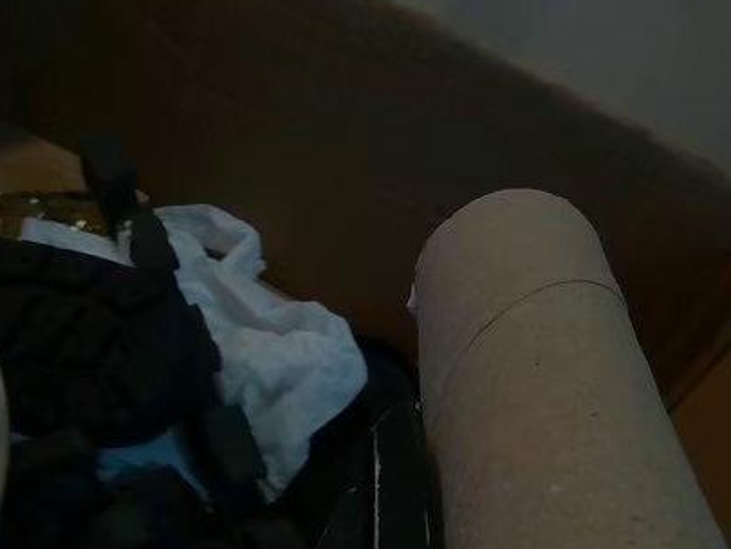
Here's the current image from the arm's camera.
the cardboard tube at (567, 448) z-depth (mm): 70
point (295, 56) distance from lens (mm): 316
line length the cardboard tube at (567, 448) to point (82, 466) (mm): 178
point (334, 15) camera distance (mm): 300
